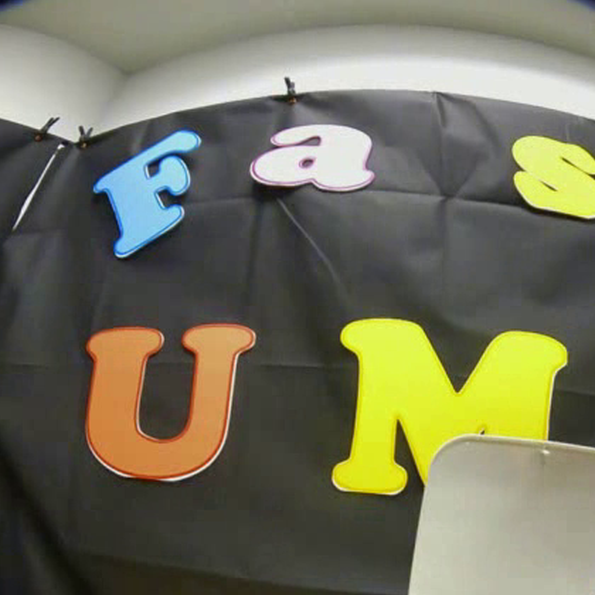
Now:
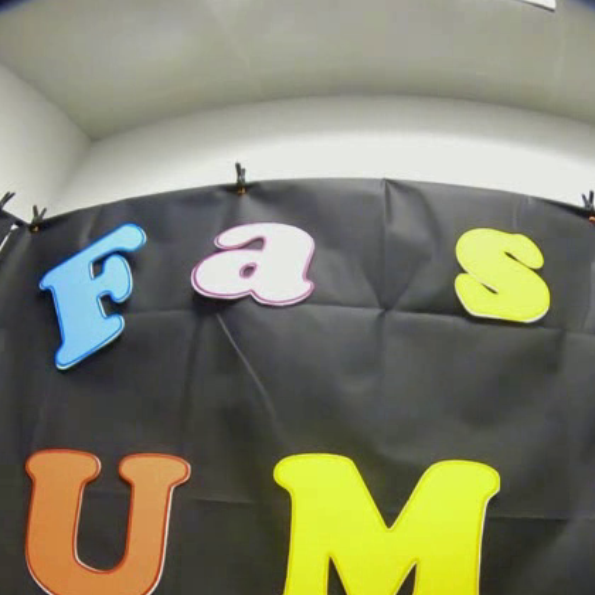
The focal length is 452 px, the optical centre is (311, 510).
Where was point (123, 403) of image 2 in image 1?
[185, 282]
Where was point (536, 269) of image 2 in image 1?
[592, 175]
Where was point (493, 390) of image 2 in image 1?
[557, 273]
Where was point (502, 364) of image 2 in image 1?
[565, 253]
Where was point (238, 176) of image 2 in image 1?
[288, 88]
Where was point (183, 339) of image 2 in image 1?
[244, 223]
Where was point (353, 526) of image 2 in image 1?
[421, 389]
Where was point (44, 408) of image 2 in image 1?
[104, 294]
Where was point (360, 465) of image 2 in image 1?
[428, 330]
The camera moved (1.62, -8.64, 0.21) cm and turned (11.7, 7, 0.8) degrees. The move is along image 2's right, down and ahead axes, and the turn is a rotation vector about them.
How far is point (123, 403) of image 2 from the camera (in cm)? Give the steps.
In image 1: (185, 282)
Lens distortion: too large to triangulate
Depth by eye ≈ 66.7 cm
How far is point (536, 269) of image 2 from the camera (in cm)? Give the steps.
In image 1: (592, 175)
Lens distortion: too large to triangulate
Depth by eye ≈ 68.6 cm
